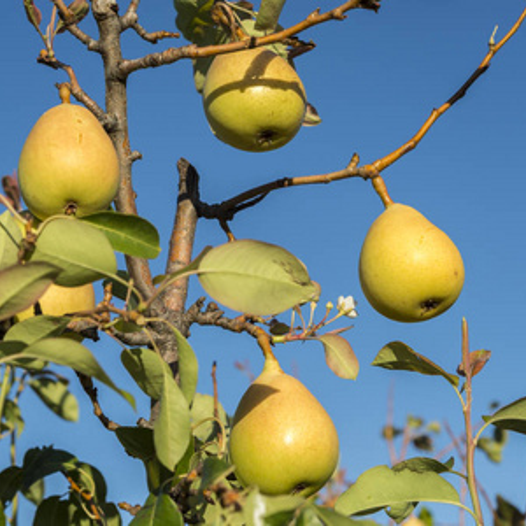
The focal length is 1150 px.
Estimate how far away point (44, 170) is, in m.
0.72
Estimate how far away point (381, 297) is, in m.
0.82
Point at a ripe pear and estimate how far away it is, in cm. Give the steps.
Position in the image: (283, 437)
Edges: (267, 358), (298, 493)
Apparent size = sqrt((298 - 267)^2 + (493 - 358)^2) = 139 px
Physical size ≈ 9.0 cm
Distance = focal length * physical size / apparent size = 1150 * 9.0 / 139 = 74.5 cm
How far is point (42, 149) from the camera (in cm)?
72.8
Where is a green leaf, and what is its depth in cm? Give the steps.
Position in the image: (395, 490)
Edges: (337, 500), (449, 484)
Apparent size = sqrt((449 - 337)^2 + (500 - 484)^2) = 113 px
Physical size ≈ 7.5 cm
Distance = focal length * physical size / apparent size = 1150 * 7.5 / 113 = 76.3 cm
